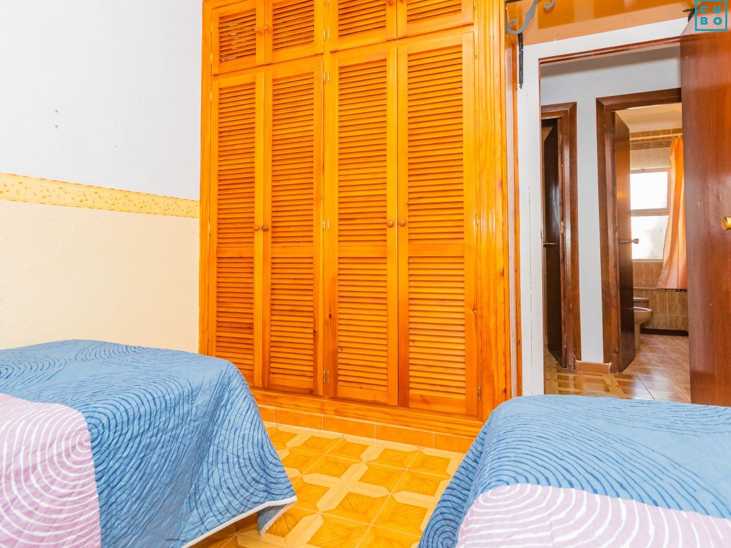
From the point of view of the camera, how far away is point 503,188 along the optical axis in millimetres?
1820

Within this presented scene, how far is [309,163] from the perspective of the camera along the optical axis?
2.14 metres

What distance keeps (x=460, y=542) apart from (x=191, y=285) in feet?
7.26

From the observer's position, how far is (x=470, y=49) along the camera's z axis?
1849mm

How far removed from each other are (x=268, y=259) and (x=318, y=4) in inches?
54.2

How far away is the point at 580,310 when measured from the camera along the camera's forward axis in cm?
340

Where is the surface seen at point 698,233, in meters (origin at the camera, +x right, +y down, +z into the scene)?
(1.59, -0.19, 1.88)

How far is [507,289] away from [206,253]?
1.69m

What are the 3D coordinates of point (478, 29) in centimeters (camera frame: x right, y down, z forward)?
(52, -113, 184)

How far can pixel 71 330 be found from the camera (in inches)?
68.0

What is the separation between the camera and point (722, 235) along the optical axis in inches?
64.1

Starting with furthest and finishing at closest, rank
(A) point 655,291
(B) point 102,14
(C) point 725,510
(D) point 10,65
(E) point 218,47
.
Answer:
(A) point 655,291, (E) point 218,47, (B) point 102,14, (D) point 10,65, (C) point 725,510

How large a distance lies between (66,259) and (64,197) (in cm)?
26

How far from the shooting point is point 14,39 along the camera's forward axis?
5.10 feet

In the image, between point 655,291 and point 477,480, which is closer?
point 477,480

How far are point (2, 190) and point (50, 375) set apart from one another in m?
0.90

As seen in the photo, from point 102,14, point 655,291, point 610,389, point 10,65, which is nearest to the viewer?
point 10,65

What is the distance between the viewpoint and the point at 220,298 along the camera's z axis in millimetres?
2351

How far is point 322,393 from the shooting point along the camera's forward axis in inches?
83.0

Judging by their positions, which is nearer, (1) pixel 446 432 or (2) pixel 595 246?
(1) pixel 446 432

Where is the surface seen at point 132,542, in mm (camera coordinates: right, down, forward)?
(-502, 581, 880)

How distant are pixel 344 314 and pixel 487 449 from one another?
142 cm
